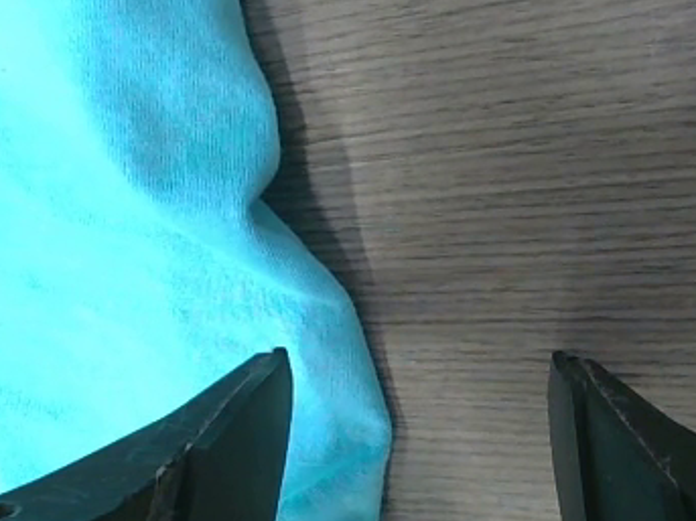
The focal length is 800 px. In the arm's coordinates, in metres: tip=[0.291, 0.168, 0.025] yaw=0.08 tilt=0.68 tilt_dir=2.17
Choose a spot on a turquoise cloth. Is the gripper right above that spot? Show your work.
Turquoise cloth: at (33, 244)
Going straight down, the gripper lands at: (445, 355)
Offset right in the image ≈ -0.089 m
Offset up in the image ≈ 0.017 m
Image right, in the arm's axes = (cos(yaw), sin(yaw)) = (cos(0.08), sin(0.08)) = (0.997, 0.080)
Image up, in the arm's axes = (-sin(yaw), cos(yaw)) = (-0.080, 0.997)
Move = offset right × image right + offset up × image up = -0.089 × (0.997, 0.080) + 0.017 × (-0.080, 0.997) = (-0.090, 0.010) m
New position = tip + move = (0.291, 0.168) + (-0.090, 0.010) = (0.201, 0.178) m
Distance to move = √((-0.090)² + 0.010²) = 0.091 m
Lined up (within 0.02 m)? 0.091 ≥ 0.02, so no
